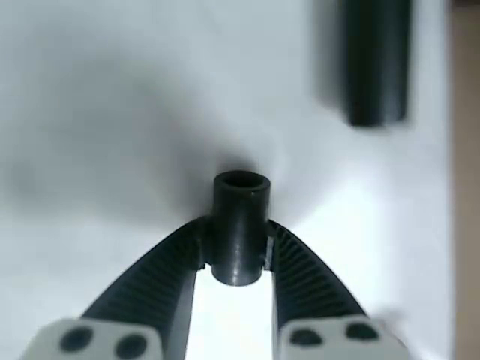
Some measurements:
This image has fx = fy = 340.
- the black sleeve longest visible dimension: 46 mm
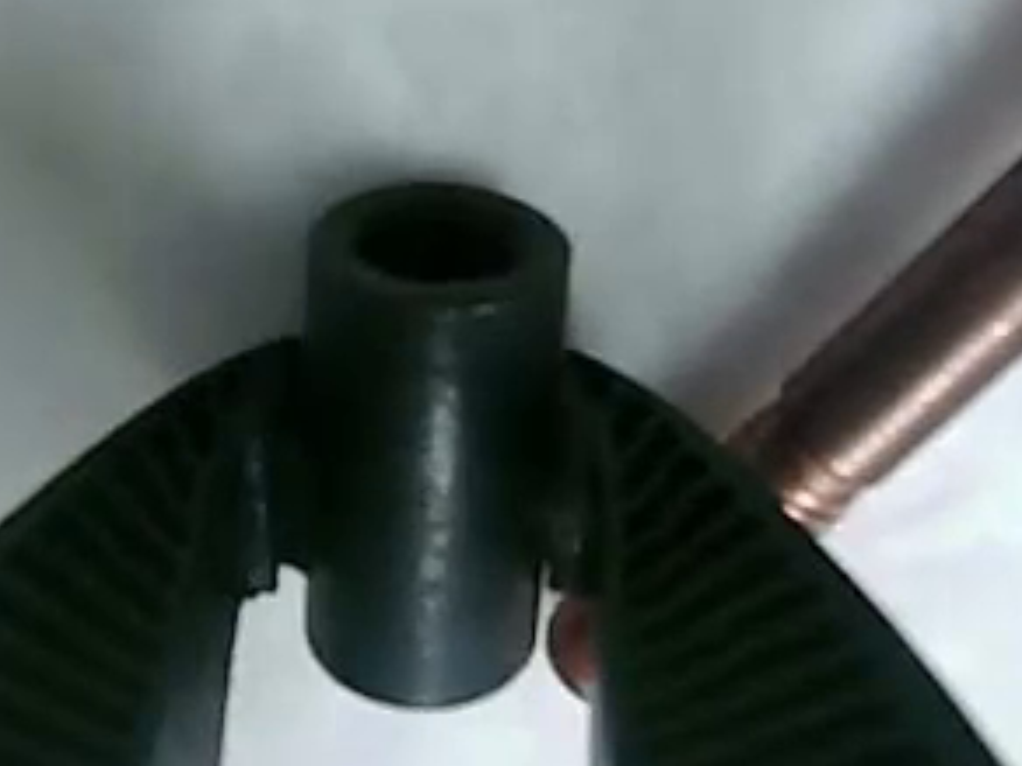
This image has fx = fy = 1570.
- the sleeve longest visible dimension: 45 mm
